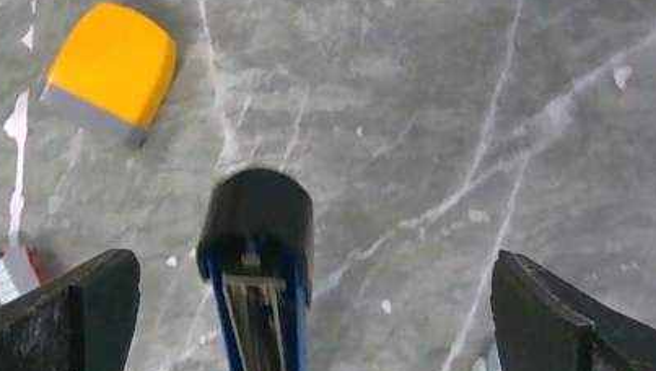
quick q: the point at (588, 41) under 100 mm from the cam?
Answer:
nope
Can you tell if the point at (513, 362) is more than 200 mm away from the camera?
Answer:
nope
Estimate depth: the point at (62, 168). I need it in mm.
Answer:
around 308 mm
i need the depth for the point at (274, 132)
I need it in mm.
Answer:
around 306 mm
Give me the direct distance from the point at (62, 168) to the point at (435, 70). I need it in mm.
Answer:
around 167 mm
